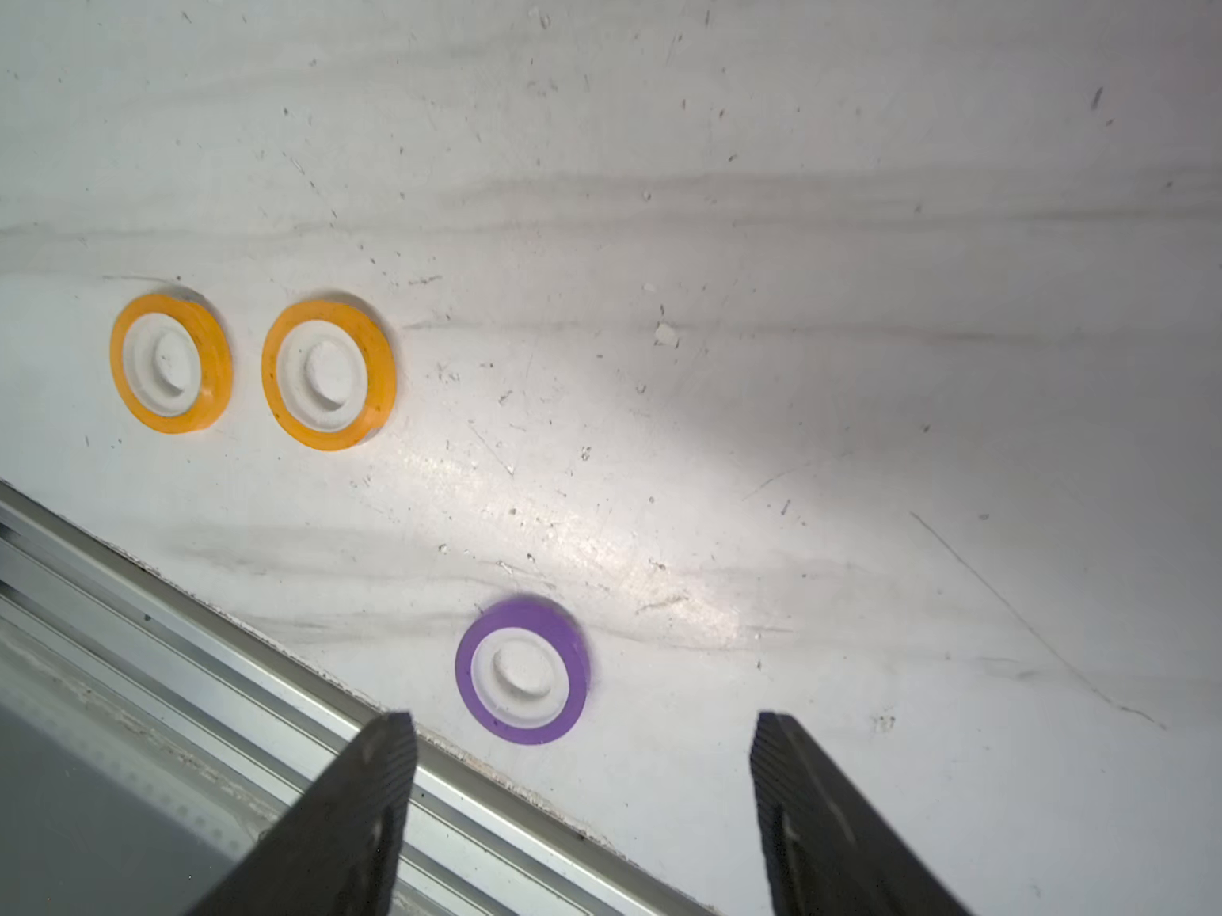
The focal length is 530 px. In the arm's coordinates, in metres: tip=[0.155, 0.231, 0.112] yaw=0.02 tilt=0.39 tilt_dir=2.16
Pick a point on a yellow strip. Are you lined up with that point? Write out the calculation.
Yellow strip: pixel (346, 317)
Spot straight below the gripper: (647, 551)
Offset right in the picture ≈ -0.113 m
Offset up in the picture ≈ 0.077 m
Picture right, in the arm's axes = (cos(yaw), sin(yaw)) = (cos(0.02), sin(0.02)) = (1.000, 0.020)
Picture up, in the arm's axes = (-sin(yaw), cos(yaw)) = (-0.020, 1.000)
Move = offset right × picture right + offset up × picture up = -0.113 × (1.000, 0.020) + 0.077 × (-0.020, 1.000) = (-0.115, 0.075) m
New position = tip + move = (0.155, 0.231) + (-0.115, 0.075) = (0.040, 0.306) m
Distance to move = √((-0.115)² + 0.075²) = 0.137 m
Lined up (within 0.02 m)? 0.137 ≥ 0.02, so no
